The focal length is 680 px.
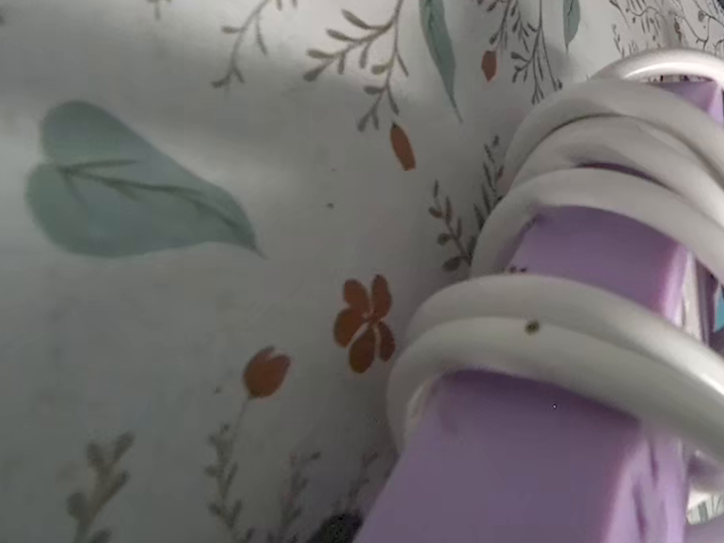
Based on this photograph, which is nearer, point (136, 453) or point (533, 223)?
point (136, 453)

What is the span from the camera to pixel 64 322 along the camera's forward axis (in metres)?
0.097

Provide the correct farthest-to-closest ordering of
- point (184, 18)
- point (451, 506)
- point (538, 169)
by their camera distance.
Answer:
point (538, 169)
point (184, 18)
point (451, 506)

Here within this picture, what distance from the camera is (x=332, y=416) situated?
0.125 meters

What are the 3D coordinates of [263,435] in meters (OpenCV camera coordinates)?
(-0.012, 0.022, 0.115)

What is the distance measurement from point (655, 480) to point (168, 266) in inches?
2.87

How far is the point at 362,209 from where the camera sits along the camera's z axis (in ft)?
0.446

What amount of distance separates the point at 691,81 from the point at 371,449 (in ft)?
0.377

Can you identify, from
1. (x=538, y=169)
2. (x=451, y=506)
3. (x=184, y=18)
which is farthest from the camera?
(x=538, y=169)

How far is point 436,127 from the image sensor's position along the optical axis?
0.517 ft

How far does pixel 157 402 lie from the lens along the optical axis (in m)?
0.104

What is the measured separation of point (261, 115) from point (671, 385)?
0.077m

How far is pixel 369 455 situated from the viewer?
13.1cm

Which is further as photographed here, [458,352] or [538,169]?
[538,169]

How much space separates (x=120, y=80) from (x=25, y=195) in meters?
0.019

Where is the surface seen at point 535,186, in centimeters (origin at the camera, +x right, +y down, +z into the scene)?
(3.1, -1.4, 12.2)

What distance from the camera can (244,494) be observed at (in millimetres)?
112

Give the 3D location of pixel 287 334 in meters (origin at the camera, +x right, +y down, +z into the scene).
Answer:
(-0.010, 0.009, 0.120)

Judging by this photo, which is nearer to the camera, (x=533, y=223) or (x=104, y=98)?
(x=104, y=98)

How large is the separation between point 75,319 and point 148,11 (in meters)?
0.041

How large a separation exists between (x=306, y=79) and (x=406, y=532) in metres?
0.075

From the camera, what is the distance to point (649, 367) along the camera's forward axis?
0.090 metres

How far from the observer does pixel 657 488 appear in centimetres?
9.5
